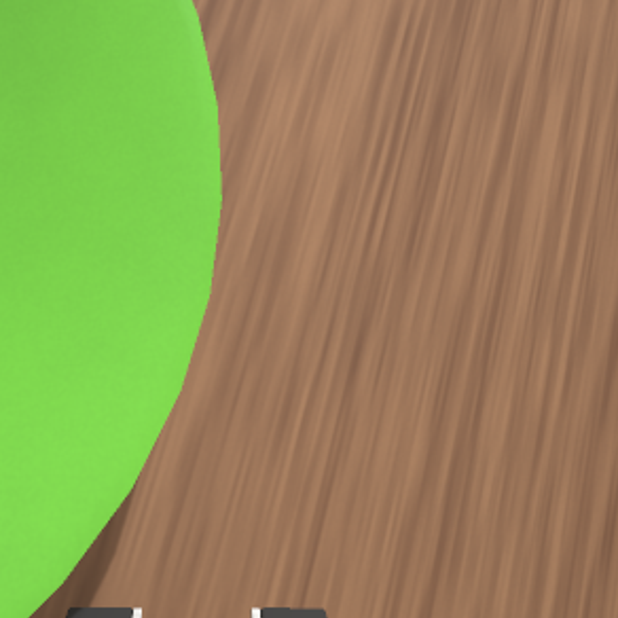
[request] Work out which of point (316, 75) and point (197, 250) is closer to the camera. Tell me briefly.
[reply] Point (197, 250) is in front.
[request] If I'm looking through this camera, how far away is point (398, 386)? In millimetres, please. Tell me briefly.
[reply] Somewhere near 173 mm.
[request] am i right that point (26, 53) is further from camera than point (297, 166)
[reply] no
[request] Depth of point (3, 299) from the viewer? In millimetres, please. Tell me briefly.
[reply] Maybe 134 mm.
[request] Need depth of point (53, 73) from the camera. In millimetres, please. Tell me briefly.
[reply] About 141 mm.
